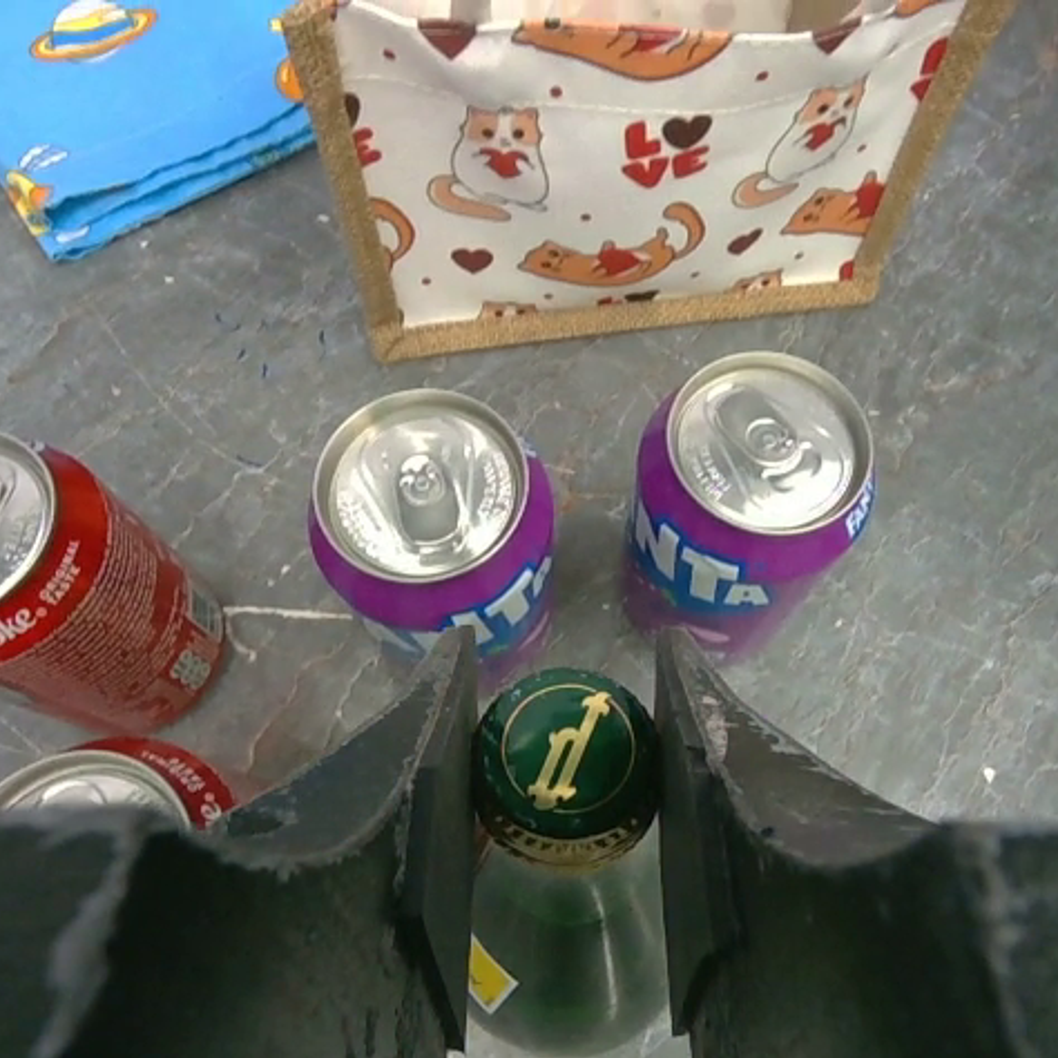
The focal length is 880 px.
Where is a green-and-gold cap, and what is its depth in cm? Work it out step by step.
Position in the image: (563, 753)
Edge pixels: (565, 668), (565, 867)
Span in the image = 867 - 668 = 199 px
True span ~ 2.7 cm
Distance from the camera = focal length * true span / span in the image = 880 * 2.7 / 199 = 11.9 cm
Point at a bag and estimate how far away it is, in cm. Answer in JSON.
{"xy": [543, 177], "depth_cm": 28.2}
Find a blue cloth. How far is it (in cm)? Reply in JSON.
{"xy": [112, 112], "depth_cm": 39.8}
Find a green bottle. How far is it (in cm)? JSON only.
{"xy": [568, 936], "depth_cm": 12.8}
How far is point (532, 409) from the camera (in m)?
0.358
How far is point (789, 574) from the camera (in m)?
0.231
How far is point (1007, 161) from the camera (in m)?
0.421
